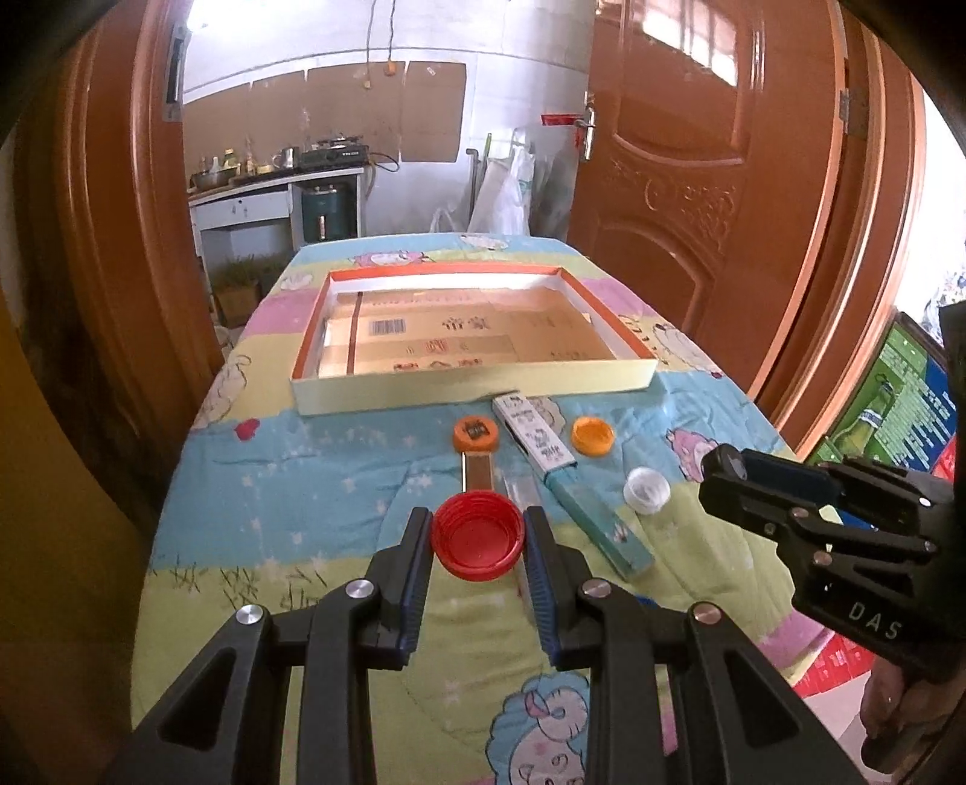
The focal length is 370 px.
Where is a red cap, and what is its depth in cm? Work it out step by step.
Position in the image: (477, 527)
Endpoints: (477, 490), (477, 581)
Span in pixels = 581 - 490 = 91 px
Physical span ~ 2.9 cm
Distance from the camera = focal length * physical span / span in pixels = 370 * 2.9 / 91 = 11.8 cm
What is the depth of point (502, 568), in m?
0.110
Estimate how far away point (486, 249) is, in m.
0.602
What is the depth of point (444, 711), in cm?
12.6
